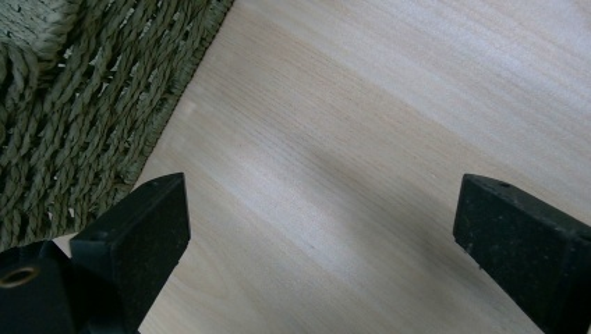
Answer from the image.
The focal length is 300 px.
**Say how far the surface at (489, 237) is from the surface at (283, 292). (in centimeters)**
10.4 centimetres

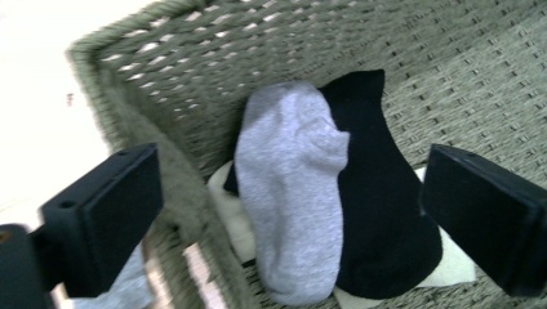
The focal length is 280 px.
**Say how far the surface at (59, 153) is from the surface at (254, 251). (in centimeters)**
18.1 centimetres

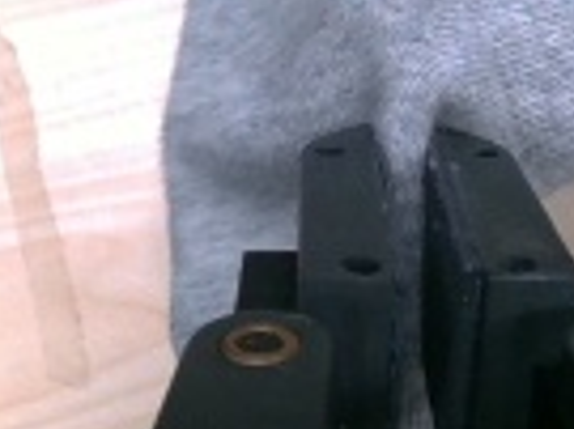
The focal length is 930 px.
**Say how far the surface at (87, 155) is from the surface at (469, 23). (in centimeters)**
12.4 centimetres

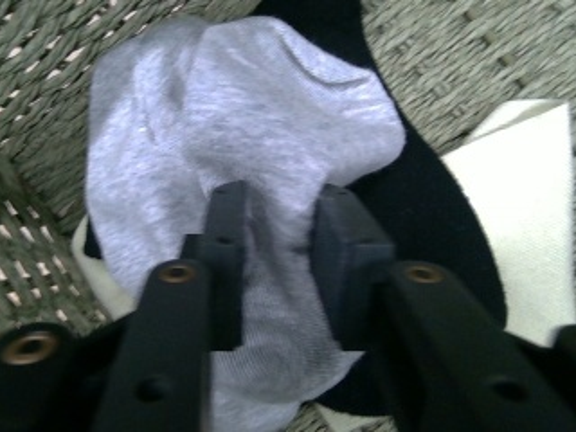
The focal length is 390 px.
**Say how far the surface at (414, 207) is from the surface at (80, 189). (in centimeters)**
13.6 centimetres

